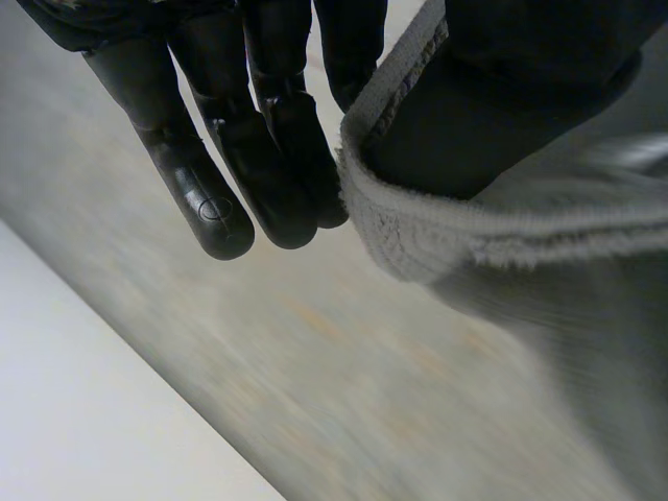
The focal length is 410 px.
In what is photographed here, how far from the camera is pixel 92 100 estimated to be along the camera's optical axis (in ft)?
2.791

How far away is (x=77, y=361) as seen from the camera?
2.221 ft

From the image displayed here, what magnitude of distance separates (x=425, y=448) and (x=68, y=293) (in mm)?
716

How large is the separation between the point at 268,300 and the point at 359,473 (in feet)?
0.890

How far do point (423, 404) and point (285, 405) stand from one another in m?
0.198

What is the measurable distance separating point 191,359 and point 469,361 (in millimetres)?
431

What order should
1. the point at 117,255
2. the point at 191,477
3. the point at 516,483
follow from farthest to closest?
the point at 117,255 → the point at 191,477 → the point at 516,483

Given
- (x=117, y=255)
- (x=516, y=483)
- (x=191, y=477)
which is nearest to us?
(x=516, y=483)

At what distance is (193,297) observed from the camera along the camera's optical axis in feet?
2.234

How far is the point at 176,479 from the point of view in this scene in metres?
0.566

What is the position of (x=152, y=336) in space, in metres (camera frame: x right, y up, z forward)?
(-0.314, -0.142, 0.703)

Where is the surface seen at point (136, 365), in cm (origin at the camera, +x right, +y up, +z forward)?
(-34.5, -19.5, 70.8)

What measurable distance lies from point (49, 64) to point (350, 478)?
41.53 inches

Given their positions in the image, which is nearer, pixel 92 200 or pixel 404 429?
pixel 404 429

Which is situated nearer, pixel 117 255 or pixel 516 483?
pixel 516 483

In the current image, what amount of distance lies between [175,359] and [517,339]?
1.713 feet

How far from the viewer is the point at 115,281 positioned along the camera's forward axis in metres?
0.760

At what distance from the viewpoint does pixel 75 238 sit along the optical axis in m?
0.822

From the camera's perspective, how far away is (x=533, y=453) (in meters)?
0.472

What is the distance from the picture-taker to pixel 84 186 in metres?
0.830

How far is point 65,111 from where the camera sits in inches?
34.65

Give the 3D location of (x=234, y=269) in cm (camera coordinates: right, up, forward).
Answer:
(-16.2, -2.5, 65.9)

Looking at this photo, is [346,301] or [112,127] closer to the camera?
[346,301]
